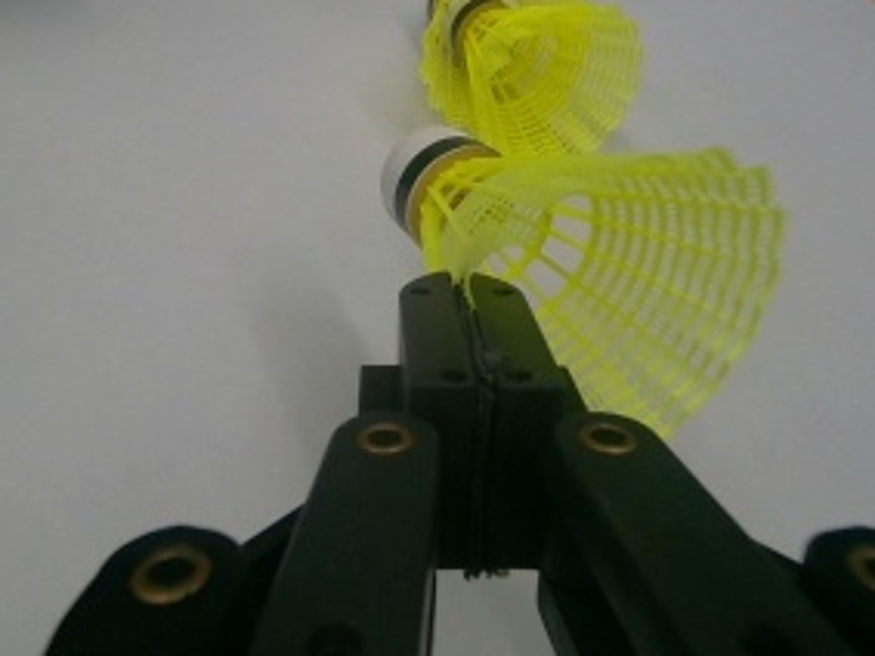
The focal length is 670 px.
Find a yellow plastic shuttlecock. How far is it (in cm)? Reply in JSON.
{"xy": [533, 54], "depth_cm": 25.7}
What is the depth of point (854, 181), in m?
0.265
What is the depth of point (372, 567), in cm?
5.5
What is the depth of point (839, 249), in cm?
24.1
